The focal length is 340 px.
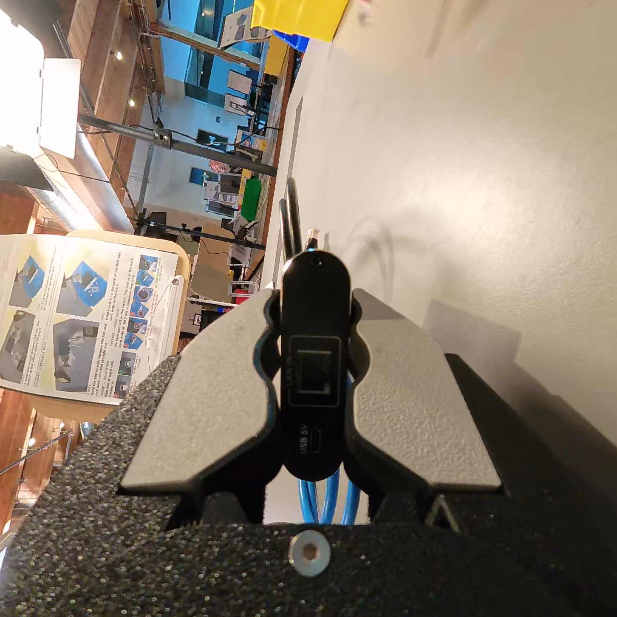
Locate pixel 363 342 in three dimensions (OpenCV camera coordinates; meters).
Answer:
(0.016, 0.010, 0.097)

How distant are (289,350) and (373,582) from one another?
2.74 inches

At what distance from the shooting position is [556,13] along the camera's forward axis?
12.3 cm

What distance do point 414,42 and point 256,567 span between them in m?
0.287

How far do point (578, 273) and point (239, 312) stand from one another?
101 mm

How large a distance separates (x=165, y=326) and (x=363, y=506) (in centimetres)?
52.4

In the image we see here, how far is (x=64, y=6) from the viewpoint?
173.35 inches

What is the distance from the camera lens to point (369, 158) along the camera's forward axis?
0.873ft

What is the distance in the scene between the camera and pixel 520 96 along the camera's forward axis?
5.19 inches

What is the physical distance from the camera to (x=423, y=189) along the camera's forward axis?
18.5 cm

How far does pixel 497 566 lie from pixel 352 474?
3.4 cm

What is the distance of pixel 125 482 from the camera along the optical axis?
0.062m

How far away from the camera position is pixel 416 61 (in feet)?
0.720

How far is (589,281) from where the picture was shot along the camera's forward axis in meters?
0.094

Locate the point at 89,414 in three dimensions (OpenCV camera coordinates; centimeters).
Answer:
(-38.5, 18.8, 59.8)

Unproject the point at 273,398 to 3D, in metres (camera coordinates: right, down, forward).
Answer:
(-0.008, 0.021, 0.079)

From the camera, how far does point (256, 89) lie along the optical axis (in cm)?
512.4
